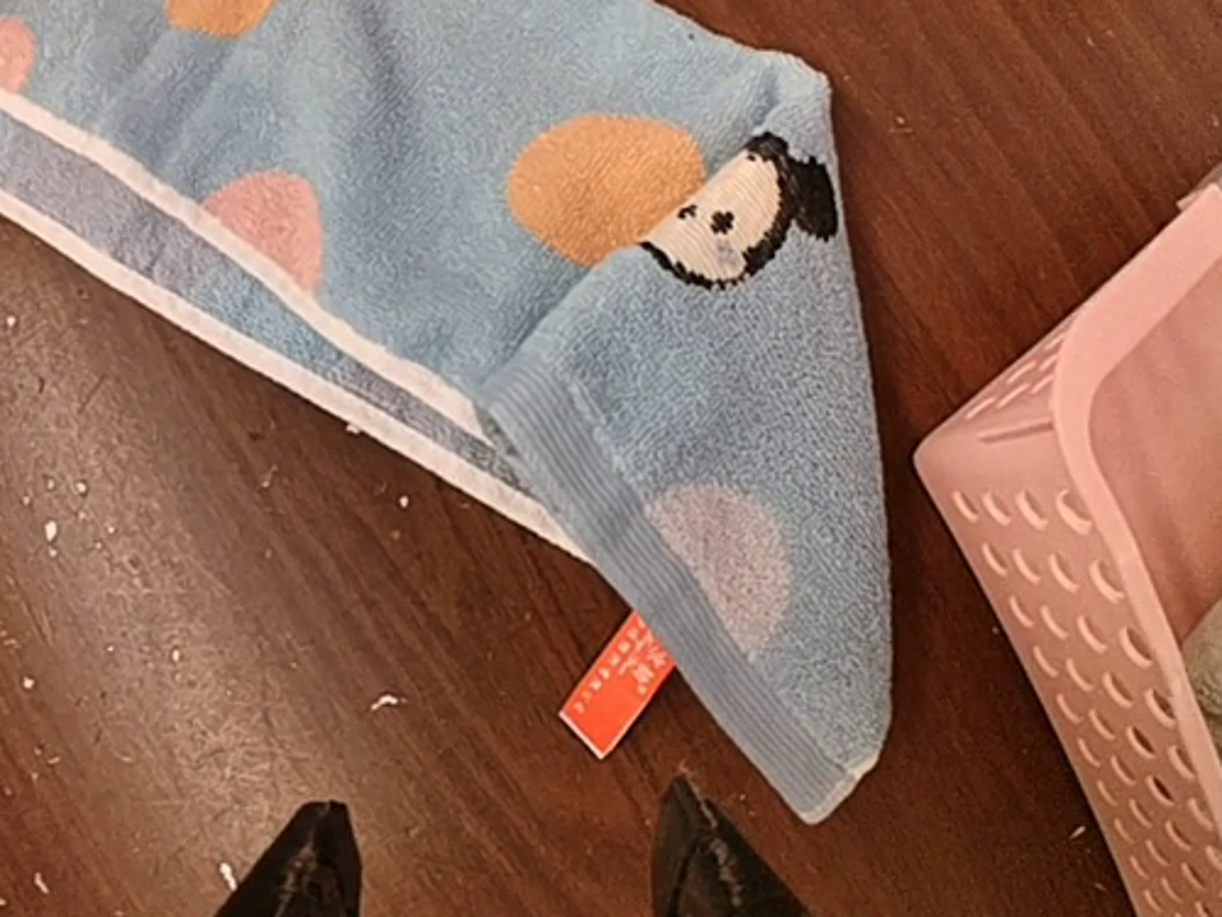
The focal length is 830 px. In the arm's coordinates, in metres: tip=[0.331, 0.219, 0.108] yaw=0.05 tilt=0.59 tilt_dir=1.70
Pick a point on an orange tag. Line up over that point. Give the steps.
Orange tag: pixel (617, 683)
Spot straight below the gripper: (527, 699)
Error right in the picture ≈ 0.020 m
Error up in the picture ≈ 0.005 m
Picture right, in the arm's axes = (cos(yaw), sin(yaw)) = (cos(0.05), sin(0.05)) = (0.999, 0.050)
Picture up, in the arm's axes = (-sin(yaw), cos(yaw)) = (-0.050, 0.999)
Move = error right × picture right + error up × picture up = 0.020 × (0.999, 0.050) + 0.005 × (-0.050, 0.999) = (0.020, 0.006) m
New position = tip + move = (0.331, 0.219) + (0.020, 0.006) = (0.351, 0.225) m
Distance to move = √(0.020² + 0.006²) = 0.021 m
Lined up to begin with (within 0.02 m)? 0.021 ≥ 0.02, so no
